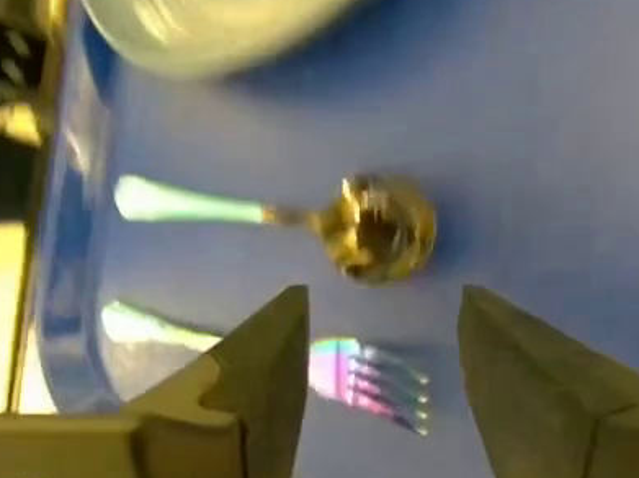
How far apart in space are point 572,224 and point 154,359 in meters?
0.22

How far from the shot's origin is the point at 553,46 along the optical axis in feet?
0.59

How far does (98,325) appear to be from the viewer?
1.043 feet

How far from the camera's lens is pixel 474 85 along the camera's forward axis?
0.20m

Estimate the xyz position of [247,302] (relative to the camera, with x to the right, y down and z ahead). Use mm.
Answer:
(-34, 30, 253)

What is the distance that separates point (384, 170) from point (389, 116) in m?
0.02

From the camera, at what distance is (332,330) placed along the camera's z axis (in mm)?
226

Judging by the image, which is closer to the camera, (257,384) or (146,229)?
(257,384)

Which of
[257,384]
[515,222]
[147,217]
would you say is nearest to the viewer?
[257,384]

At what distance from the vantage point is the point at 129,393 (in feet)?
0.98

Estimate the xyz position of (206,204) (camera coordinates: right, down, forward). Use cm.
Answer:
(-5.7, -1.7, 26.9)

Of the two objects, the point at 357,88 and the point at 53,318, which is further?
the point at 53,318

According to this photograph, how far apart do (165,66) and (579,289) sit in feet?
0.63

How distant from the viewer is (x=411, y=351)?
206mm

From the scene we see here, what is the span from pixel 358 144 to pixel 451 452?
0.13 m

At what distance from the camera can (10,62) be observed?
0.34 m

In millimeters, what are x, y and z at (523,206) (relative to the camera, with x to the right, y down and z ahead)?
(72, -12, 185)

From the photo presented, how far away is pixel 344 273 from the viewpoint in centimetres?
20.3

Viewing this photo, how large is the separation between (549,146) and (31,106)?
0.33 metres

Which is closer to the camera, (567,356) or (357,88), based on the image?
(567,356)

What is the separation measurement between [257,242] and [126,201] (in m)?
0.10

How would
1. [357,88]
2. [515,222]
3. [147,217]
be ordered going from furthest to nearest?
[147,217], [357,88], [515,222]

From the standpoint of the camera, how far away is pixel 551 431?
0.226 ft
